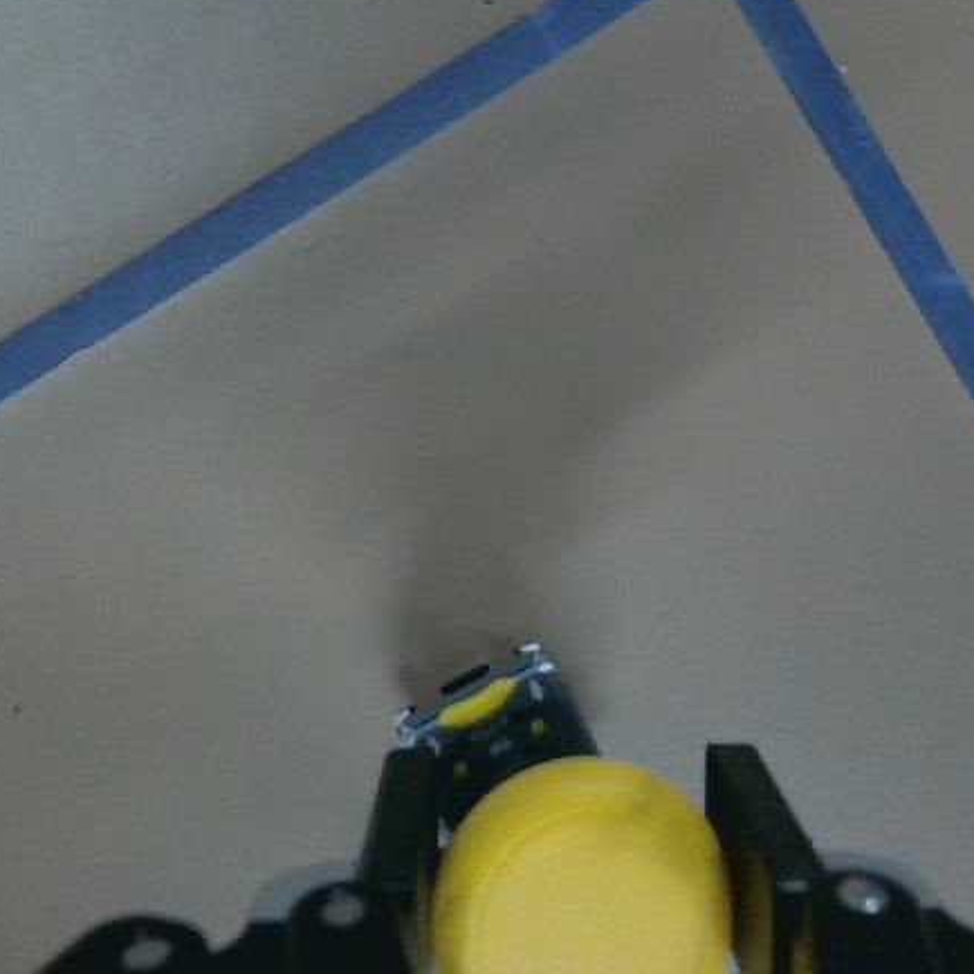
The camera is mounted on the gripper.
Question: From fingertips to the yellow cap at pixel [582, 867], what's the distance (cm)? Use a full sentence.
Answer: Distance from the claw tips to the yellow cap at pixel [582, 867] is estimated at 2.3 cm.

